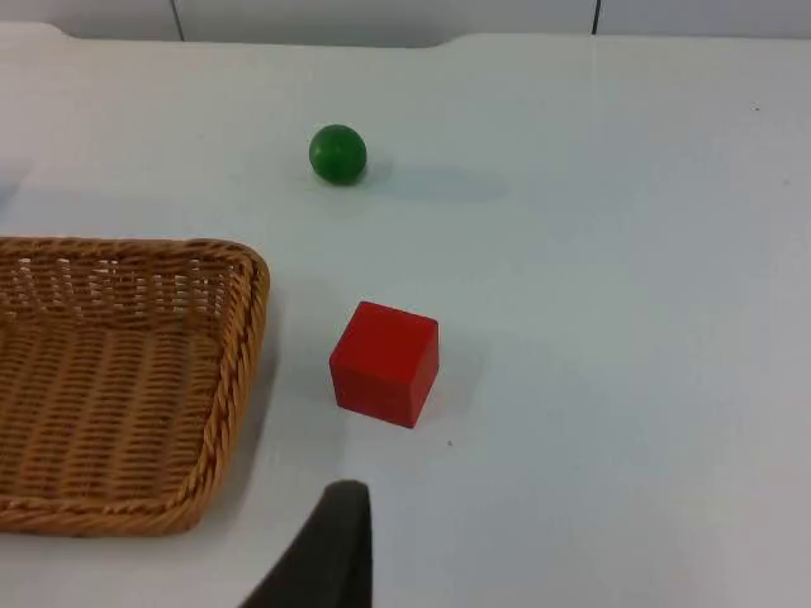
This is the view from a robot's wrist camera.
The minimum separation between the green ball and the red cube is 0.16 m.
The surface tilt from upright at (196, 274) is 22 deg.
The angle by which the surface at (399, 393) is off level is 89 deg.
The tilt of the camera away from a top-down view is 42 deg.
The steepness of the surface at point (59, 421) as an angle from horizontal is 3 deg.
